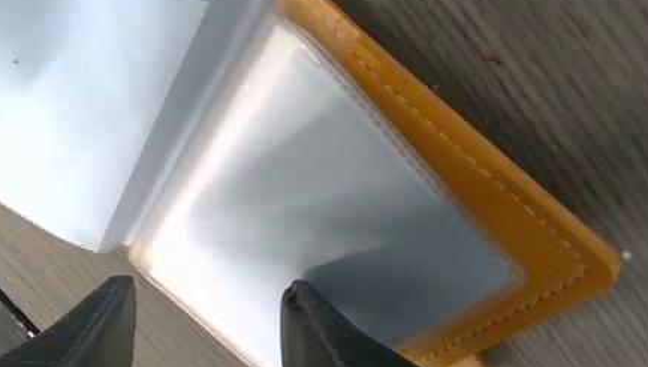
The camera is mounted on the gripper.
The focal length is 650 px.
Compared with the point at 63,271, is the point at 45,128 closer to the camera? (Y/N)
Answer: Y.
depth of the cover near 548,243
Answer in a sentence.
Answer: The camera sees the cover near 548,243 at a depth of 11 centimeters.
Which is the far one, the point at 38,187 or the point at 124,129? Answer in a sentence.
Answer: As for the point at 38,187 and the point at 124,129, the farther away is the point at 38,187.
